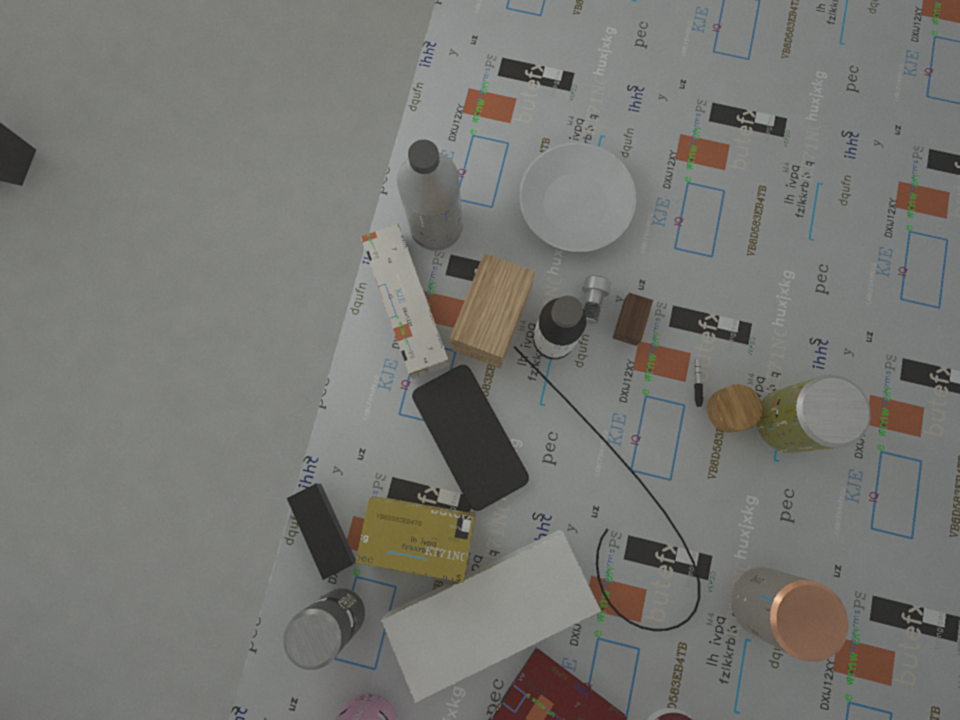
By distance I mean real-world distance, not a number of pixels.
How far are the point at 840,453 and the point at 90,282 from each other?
1675mm

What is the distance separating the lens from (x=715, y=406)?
0.748 metres

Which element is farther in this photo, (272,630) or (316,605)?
(272,630)

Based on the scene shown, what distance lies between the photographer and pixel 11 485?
5.153ft

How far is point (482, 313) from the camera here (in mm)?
730

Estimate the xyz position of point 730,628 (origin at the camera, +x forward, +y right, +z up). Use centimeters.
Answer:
(73.3, 27.5, -29.5)

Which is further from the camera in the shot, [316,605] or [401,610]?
[401,610]

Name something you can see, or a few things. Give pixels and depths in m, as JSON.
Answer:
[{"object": "box", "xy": [489, 615], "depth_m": 0.695}]

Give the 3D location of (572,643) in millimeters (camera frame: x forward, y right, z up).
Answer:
(731, 101, -310)

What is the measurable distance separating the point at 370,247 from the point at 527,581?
0.411 metres

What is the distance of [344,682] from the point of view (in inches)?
28.53

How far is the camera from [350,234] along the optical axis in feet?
5.522

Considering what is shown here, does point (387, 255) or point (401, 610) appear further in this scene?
point (387, 255)

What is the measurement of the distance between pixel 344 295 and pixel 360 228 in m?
0.179

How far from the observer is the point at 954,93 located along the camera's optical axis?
33.56 inches

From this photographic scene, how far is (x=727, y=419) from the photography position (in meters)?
0.743

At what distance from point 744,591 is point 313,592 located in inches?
18.36

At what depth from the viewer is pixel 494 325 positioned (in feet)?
2.387
